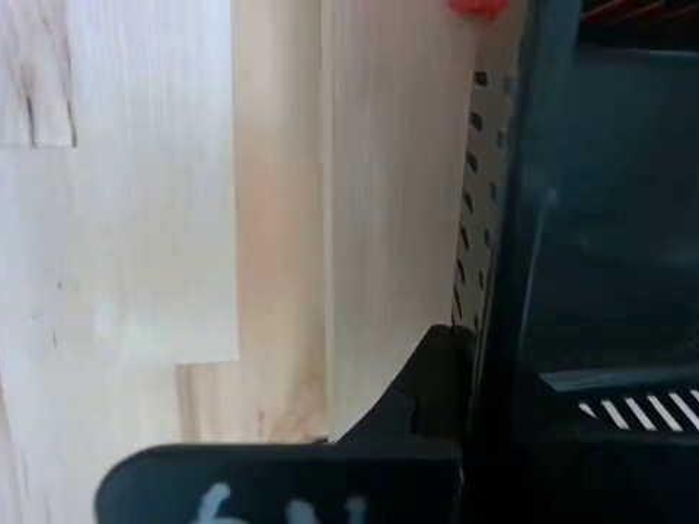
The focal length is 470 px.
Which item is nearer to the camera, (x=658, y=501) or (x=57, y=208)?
(x=658, y=501)

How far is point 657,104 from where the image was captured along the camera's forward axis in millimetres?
151

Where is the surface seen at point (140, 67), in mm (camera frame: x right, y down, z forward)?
(-65, -61, 153)

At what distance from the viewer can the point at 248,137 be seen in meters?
0.16

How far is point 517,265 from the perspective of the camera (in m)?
0.07

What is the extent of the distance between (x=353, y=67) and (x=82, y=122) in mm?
88

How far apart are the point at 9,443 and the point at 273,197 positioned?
119mm

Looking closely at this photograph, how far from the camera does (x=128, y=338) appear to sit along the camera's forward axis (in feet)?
0.55

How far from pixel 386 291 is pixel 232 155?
7.6cm

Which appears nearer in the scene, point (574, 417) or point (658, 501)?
point (658, 501)

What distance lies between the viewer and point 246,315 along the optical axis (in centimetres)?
17.6

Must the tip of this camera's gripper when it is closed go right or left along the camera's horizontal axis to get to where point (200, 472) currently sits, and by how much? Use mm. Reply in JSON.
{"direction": "left", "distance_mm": 32}

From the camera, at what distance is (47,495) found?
171mm

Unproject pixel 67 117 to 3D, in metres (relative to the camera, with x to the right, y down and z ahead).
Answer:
(-0.085, -0.044, 0.151)

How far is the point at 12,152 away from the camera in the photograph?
15.0 centimetres

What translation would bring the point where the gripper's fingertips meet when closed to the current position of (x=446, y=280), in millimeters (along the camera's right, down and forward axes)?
(18, -12, 80)

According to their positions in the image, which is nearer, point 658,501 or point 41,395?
point 658,501

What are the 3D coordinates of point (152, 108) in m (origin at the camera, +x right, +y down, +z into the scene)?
(-0.062, -0.049, 0.156)

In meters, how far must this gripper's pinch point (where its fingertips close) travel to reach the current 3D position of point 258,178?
0.09

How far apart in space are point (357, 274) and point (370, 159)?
44 millimetres

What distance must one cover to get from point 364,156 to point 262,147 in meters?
0.04

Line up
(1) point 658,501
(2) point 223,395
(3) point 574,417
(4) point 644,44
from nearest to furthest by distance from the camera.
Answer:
(1) point 658,501, (3) point 574,417, (4) point 644,44, (2) point 223,395

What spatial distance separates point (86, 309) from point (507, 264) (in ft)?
0.48

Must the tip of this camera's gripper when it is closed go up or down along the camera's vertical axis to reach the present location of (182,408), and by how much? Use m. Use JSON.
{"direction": "down", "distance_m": 0.034}

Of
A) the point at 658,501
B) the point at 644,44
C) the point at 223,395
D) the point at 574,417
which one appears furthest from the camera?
the point at 223,395

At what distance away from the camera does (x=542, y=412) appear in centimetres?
6.3

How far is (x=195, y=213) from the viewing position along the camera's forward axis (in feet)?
0.54
